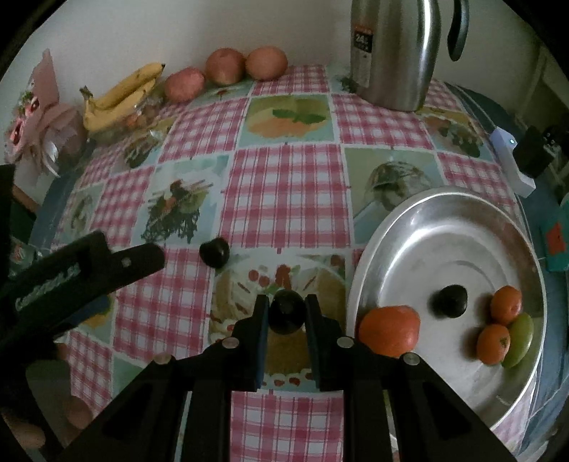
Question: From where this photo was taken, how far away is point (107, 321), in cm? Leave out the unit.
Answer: 17.8

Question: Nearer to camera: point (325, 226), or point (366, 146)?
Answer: point (325, 226)

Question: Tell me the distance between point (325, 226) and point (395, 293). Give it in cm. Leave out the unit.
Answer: 8.4

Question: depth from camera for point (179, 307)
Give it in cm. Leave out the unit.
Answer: 17.8

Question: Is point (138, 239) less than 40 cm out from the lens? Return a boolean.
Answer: true

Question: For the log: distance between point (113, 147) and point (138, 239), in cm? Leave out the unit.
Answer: 27.7

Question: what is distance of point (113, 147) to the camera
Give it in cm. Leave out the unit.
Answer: 32.6

